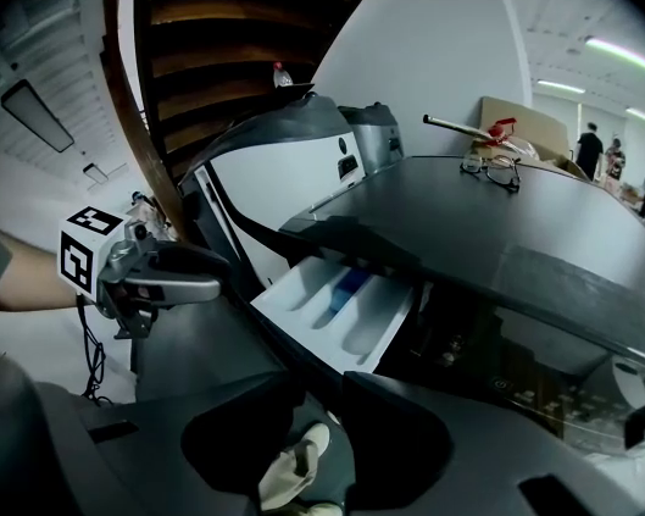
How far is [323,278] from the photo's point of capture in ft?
0.816

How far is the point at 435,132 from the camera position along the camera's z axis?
3.473 ft

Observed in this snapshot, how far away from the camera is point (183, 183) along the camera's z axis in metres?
0.582

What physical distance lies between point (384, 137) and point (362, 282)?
3.499 ft

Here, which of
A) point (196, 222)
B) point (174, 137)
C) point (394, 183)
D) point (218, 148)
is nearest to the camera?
point (394, 183)

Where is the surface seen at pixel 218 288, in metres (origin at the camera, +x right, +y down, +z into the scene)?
(-0.110, 0.030, 0.176)

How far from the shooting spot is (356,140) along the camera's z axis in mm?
896

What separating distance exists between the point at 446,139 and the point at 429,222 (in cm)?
140.1

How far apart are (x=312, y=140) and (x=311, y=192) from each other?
0.134 m

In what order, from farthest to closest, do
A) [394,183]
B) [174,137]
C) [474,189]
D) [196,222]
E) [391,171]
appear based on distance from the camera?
[174,137] → [196,222] → [391,171] → [394,183] → [474,189]

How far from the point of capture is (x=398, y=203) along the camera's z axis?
22.9 cm

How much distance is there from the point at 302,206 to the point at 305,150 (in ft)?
0.469

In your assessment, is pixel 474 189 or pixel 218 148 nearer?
pixel 474 189

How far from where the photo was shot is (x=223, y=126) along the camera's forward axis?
1.172 metres

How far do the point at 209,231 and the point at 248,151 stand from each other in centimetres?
41.8

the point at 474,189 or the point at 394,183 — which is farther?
the point at 394,183

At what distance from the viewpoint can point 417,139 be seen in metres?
1.160

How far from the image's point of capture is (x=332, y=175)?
0.514m

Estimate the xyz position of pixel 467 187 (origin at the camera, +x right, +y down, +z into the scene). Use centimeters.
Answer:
(21.6, -11.1, 23.1)

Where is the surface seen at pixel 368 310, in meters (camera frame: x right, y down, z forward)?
(0.048, 0.054, 0.181)

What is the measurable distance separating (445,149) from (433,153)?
0.297 ft

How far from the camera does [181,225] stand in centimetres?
113.8

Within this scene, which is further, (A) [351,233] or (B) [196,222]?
(B) [196,222]
